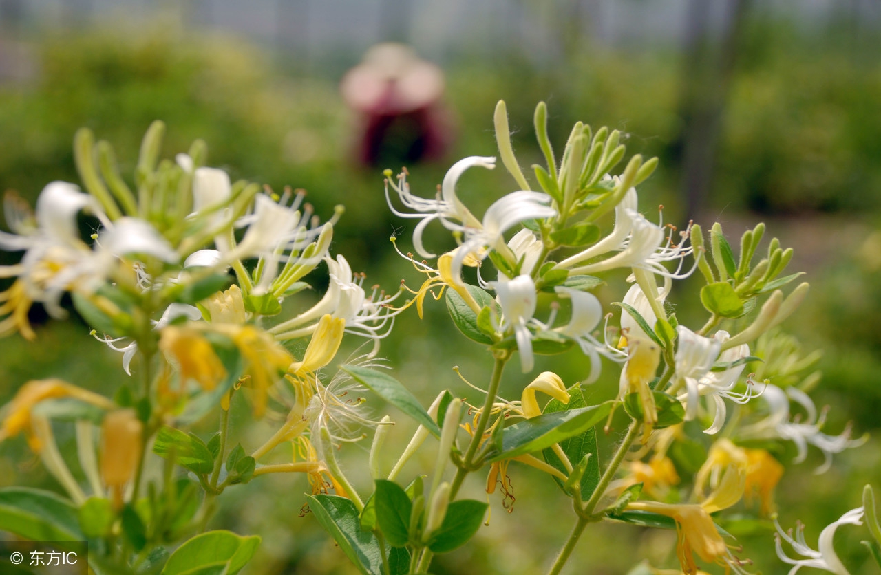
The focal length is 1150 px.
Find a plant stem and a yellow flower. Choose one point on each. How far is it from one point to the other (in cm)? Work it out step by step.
Plant stem: at (479, 426), depth ≈ 31.0 cm
Yellow flower: at (701, 523), depth ≈ 32.9 cm
Difference in the image plane ≈ 7.1 cm
Depth difference = 32.9 - 31.0 = 1.9 cm
Straight-line distance = √(difference in the image plane² + depth difference²) = √(7.1² + 1.9²) = 7.3 cm
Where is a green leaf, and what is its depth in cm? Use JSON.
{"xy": [547, 430], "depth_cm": 30.6}
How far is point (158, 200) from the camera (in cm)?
26.7
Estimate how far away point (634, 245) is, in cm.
32.2
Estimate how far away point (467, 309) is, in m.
0.329
